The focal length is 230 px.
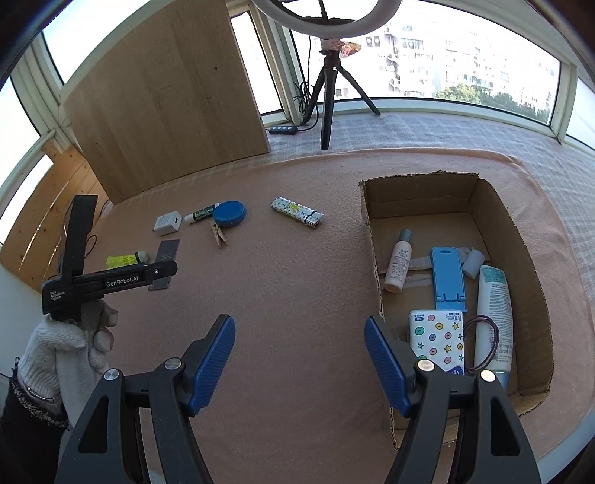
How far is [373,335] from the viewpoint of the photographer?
0.322 feet

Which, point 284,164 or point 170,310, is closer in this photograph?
point 170,310

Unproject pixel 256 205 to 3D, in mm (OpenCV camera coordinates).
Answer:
(-67, -84, 354)

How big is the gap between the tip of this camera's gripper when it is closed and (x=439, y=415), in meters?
0.092

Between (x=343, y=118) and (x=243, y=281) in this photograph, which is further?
(x=343, y=118)

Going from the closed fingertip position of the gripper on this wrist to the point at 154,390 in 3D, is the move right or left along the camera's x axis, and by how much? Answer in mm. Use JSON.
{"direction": "left", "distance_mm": 50}

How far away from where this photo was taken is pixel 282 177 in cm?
37.6

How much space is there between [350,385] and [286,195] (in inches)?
10.95

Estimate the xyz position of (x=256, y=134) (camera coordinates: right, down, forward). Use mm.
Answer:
(-84, -248, 405)

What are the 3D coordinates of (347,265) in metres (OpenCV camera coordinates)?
(0.056, 0.008, 0.263)

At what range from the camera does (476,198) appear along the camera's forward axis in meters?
0.225

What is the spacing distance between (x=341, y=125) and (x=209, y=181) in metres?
0.310

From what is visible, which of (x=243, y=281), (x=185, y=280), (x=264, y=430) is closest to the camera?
(x=264, y=430)

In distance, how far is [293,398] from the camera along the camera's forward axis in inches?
7.87

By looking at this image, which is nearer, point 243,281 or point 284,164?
point 243,281

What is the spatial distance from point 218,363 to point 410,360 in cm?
7.9

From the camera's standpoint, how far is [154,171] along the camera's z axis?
18.53 inches

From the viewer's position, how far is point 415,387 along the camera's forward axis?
65 millimetres

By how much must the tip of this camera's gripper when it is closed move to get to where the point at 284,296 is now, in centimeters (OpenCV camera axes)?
(-1.7, 0.7, 13.3)

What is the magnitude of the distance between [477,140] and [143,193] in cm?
84.4

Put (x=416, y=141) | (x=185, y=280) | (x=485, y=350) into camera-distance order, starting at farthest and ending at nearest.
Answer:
(x=416, y=141) > (x=185, y=280) > (x=485, y=350)

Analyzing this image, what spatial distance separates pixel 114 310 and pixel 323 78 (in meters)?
0.509

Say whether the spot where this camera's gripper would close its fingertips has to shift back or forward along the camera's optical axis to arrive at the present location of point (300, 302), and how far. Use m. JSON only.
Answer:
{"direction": "forward", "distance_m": 0.124}

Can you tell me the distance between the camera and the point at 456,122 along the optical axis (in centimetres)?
38.4

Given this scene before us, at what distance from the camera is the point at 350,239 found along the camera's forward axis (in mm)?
281

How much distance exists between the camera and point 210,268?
0.310 meters

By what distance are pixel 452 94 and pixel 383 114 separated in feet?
0.754
